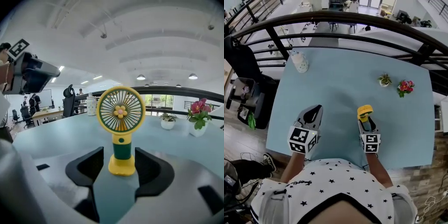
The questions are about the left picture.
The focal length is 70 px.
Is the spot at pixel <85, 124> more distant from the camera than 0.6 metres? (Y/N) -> N
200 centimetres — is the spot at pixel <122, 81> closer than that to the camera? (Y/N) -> N
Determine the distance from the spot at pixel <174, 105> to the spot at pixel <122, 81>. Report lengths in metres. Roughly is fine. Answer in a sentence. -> The direct distance between the spot at pixel <174, 105> and the spot at pixel <122, 81> works out to 5.35 metres.
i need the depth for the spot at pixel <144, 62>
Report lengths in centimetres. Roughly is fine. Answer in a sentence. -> The camera is separated from the spot at pixel <144, 62> by 332 centimetres.
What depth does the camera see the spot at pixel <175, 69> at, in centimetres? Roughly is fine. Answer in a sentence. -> The z-distance from the camera to the spot at pixel <175, 69> is 283 centimetres.
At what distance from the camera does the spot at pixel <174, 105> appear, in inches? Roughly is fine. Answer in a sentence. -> The range from the camera to the spot at pixel <174, 105> is 180 inches.
